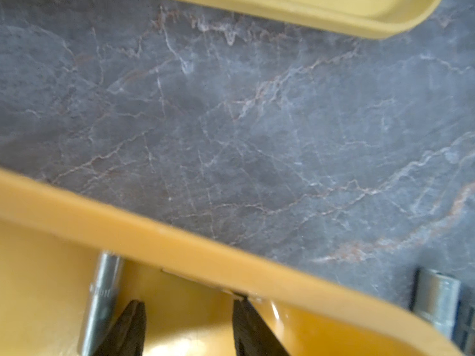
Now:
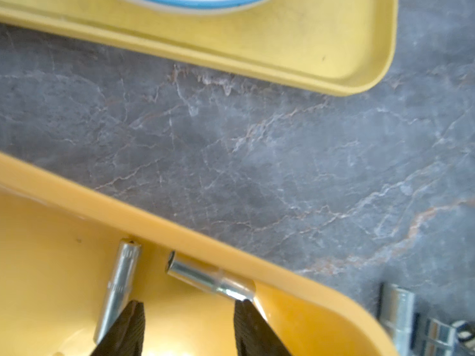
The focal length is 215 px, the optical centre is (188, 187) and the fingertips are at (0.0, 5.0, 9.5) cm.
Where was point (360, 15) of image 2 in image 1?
out of view
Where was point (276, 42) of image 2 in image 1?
out of view
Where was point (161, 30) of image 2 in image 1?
out of view
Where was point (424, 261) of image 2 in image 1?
[469, 240]
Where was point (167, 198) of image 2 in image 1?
[159, 179]
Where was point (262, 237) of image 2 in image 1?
[276, 221]
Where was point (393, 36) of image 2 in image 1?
out of view
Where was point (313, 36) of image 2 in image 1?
out of view
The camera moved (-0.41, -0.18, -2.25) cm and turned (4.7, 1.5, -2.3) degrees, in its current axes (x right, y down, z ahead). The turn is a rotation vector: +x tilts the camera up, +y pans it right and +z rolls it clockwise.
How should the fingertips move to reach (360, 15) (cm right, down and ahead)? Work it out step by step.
Same point in image 1: out of view, so can't triangulate
Estimated depth: about 14.2 cm
Right of the camera: about 11.4 cm
Down from the camera: about -10.7 cm
Offset = (right, down, depth) - fingertips = (11.4, -10.7, 14.2) - (0.0, 5.0, 9.5) = (11.4, -15.7, 4.7) cm
Between the fingers? no
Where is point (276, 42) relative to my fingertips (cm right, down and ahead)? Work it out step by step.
Same point in image 1: out of view, so can't triangulate
Estimated depth: about 13.0 cm
Right of the camera: about 5.3 cm
Down from the camera: about -8.2 cm
Offset = (right, down, depth) - fingertips = (5.3, -8.2, 13.0) - (0.0, 5.0, 9.5) = (5.3, -13.2, 3.5) cm
Between the fingers? no
